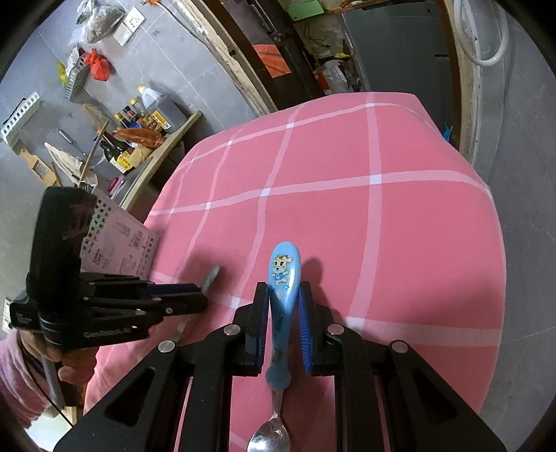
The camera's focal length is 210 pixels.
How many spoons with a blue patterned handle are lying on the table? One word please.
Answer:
One
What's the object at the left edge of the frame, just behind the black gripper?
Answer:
It's a pink perforated basket or bin, partly hidden by the gripper.
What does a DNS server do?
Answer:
It translates domain names into IP addresses so computers can find each other on a network.
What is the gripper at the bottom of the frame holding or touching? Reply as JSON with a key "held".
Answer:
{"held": "spoon with a blue patterned handle"}
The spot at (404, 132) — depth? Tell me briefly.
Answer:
Estimated at 14.4 cm.
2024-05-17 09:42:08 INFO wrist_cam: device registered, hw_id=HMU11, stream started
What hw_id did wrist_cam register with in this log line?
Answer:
The hw_id is HMU11.
